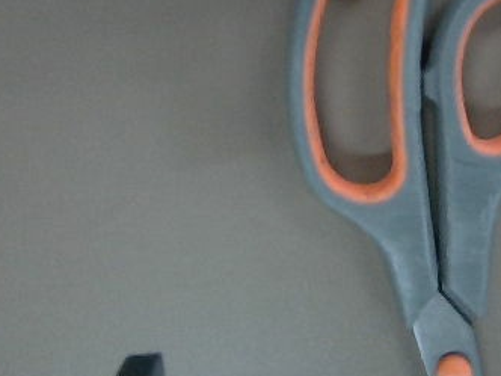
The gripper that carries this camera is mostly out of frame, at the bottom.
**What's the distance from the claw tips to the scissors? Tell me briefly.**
4.1cm from the fingertips.

